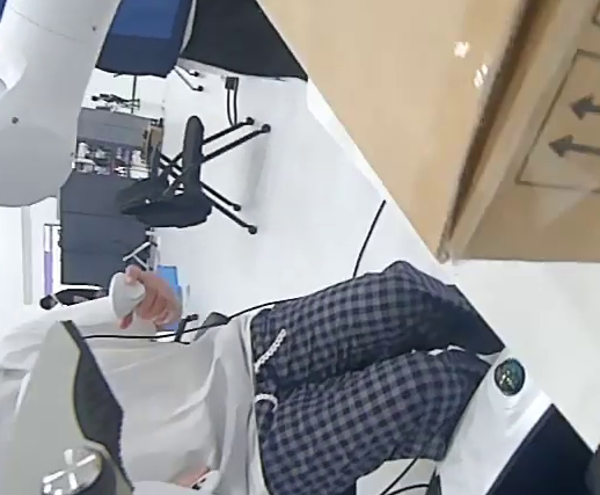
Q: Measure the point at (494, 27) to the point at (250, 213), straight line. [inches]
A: 117.3 inches
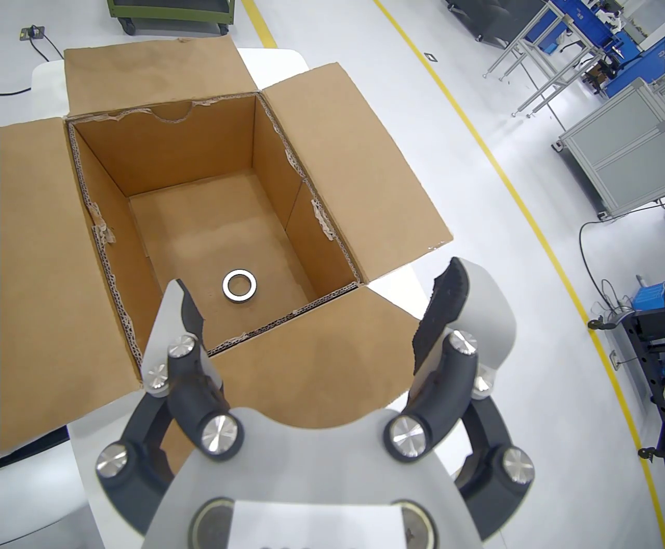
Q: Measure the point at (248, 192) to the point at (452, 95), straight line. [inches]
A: 95.9 inches
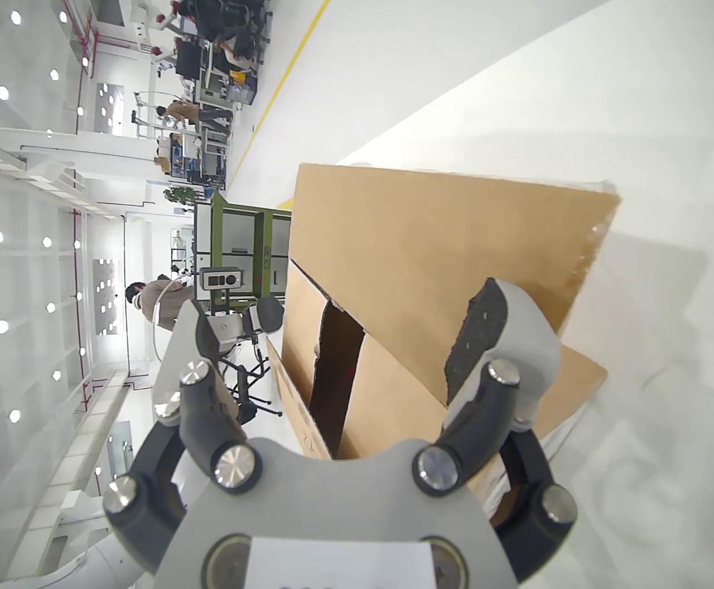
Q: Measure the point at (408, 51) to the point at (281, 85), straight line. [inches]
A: 82.2 inches
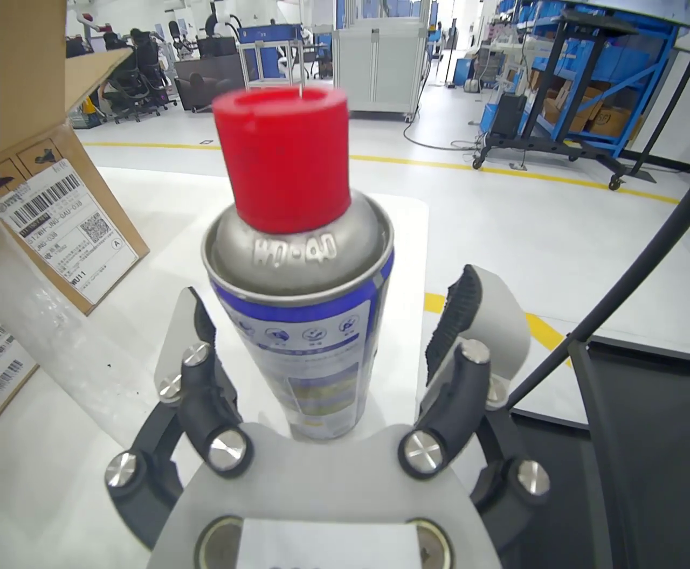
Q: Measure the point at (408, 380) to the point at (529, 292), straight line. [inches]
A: 44.4 inches
